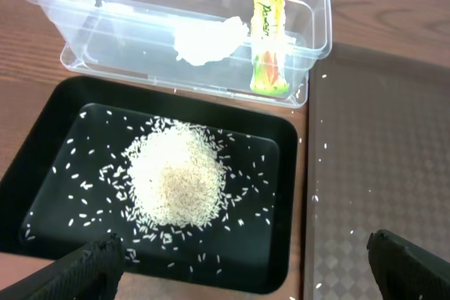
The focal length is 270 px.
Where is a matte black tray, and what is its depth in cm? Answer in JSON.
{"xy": [34, 190], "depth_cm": 27.5}
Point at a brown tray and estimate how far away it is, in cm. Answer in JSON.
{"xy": [407, 166], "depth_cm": 36.0}
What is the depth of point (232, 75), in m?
0.336
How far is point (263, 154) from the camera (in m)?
0.334
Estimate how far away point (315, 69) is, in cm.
40.6
